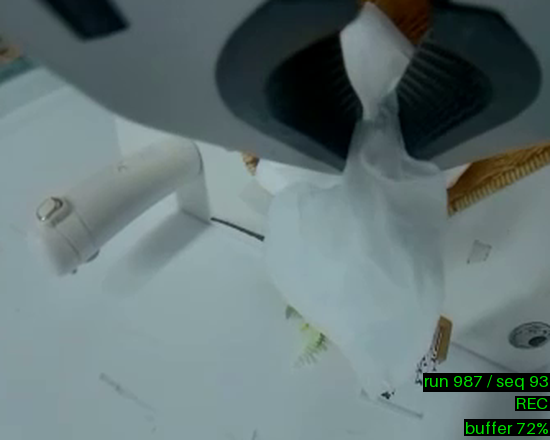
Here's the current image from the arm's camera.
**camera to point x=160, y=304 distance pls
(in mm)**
Roughly 290 mm from the viewpoint.

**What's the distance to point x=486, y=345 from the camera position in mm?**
Roughly 231 mm from the viewpoint.

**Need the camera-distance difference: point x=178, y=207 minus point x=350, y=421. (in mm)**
Something like 217 mm.

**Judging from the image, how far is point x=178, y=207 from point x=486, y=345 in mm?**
roughly 516 mm

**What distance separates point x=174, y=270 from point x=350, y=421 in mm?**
Best guess: 280 mm.

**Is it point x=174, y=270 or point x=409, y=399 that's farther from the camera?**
Point x=174, y=270 is deeper.

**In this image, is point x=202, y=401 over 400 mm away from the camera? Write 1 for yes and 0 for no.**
0

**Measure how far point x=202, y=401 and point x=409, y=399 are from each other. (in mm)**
Estimated: 233 mm.

